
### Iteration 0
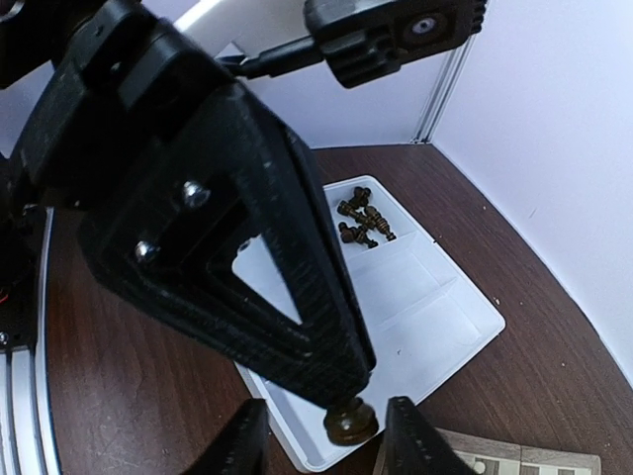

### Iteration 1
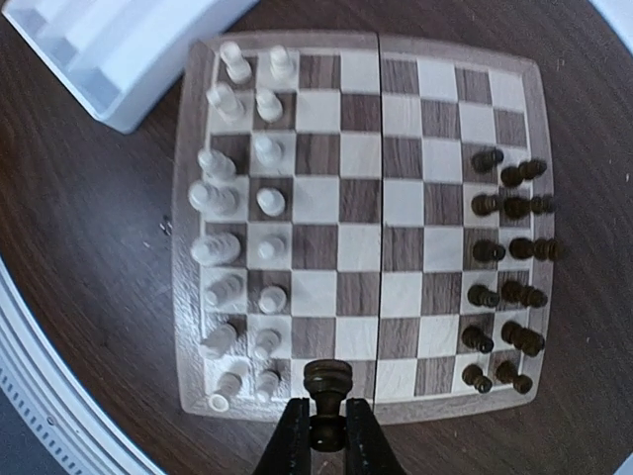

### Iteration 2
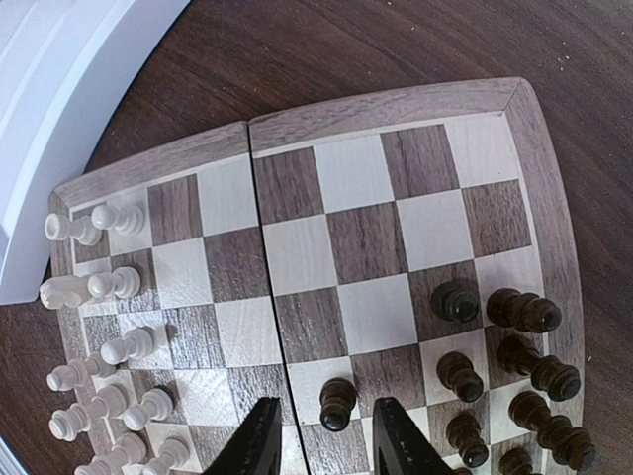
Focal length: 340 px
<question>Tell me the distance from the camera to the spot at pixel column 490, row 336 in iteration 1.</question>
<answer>Approximately 21.9 cm.</answer>

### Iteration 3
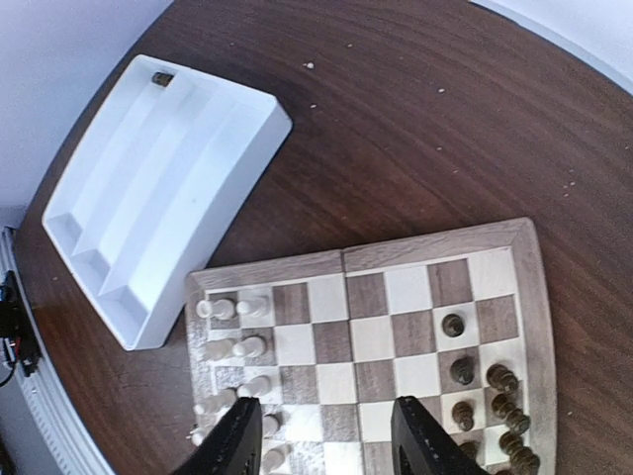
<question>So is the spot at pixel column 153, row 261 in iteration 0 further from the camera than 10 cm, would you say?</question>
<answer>Nope.</answer>

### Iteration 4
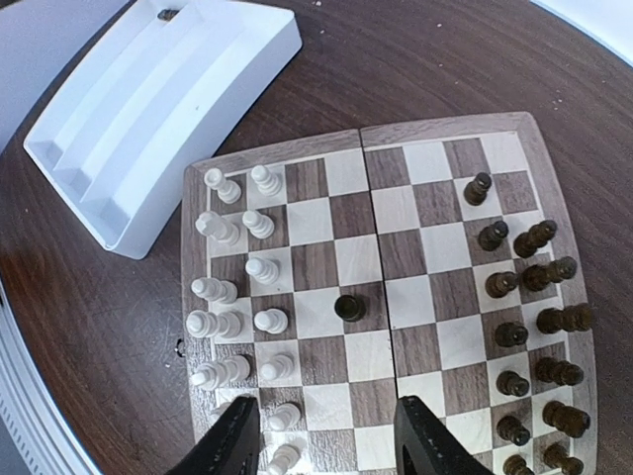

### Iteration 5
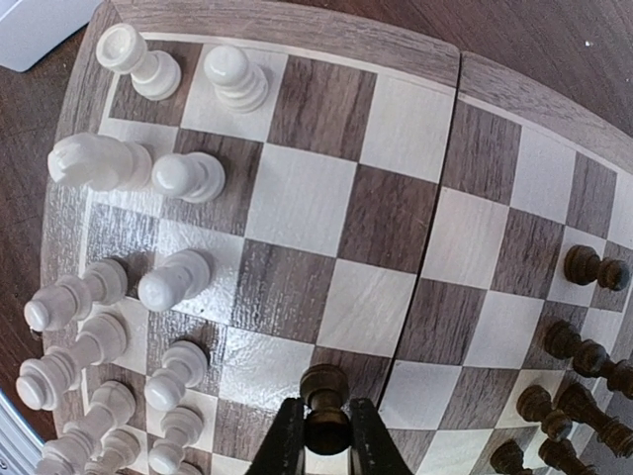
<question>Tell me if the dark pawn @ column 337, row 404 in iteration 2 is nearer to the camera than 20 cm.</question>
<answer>Yep.</answer>
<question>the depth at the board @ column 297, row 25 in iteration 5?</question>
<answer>Approximately 9.7 cm.</answer>
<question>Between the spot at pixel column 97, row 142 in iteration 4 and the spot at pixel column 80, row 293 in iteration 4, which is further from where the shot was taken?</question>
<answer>The spot at pixel column 97, row 142 in iteration 4.</answer>
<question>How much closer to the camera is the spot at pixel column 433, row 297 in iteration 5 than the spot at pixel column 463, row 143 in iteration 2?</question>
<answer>2.8 cm.</answer>
